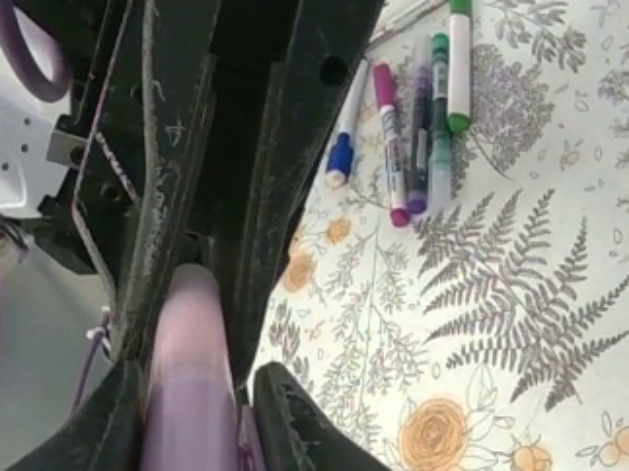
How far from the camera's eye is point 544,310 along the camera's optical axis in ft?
1.373

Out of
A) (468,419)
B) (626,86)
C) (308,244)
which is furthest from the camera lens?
(308,244)

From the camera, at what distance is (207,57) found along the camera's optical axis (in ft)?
0.660

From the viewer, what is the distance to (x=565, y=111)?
0.474 m

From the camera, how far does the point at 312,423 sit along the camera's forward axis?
10.8cm

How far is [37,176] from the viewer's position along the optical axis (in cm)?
53.8

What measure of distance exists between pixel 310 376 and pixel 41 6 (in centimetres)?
28.4

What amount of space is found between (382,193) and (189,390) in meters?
0.427

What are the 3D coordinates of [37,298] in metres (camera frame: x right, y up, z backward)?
(-0.296, -0.067, -0.868)

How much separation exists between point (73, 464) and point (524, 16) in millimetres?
494

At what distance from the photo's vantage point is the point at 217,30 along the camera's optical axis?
205 mm

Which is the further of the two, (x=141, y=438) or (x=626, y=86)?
(x=626, y=86)

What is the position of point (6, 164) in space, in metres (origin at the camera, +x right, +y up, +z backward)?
(-0.200, 0.046, -0.526)

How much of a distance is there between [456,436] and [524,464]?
0.132 feet

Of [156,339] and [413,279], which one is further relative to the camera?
[413,279]

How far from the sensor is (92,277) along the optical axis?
795mm

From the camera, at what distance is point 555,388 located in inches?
15.48

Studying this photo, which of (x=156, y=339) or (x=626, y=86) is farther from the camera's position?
(x=626, y=86)

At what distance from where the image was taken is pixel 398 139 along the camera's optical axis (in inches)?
21.81

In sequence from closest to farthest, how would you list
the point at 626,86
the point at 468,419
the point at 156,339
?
the point at 156,339 < the point at 468,419 < the point at 626,86

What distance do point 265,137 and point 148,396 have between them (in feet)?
0.282

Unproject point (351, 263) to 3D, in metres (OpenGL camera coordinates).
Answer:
(0.021, -0.018, -0.534)
